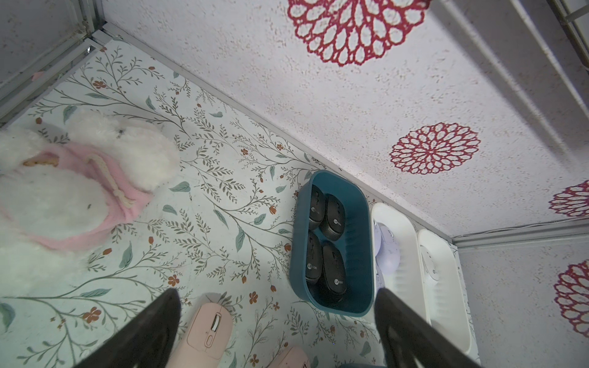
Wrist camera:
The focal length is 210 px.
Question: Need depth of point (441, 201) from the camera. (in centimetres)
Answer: around 63.0 centimetres

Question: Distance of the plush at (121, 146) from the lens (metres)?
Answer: around 0.229 metres

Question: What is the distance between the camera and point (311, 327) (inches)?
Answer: around 14.5 inches

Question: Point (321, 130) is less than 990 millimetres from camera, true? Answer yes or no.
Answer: yes

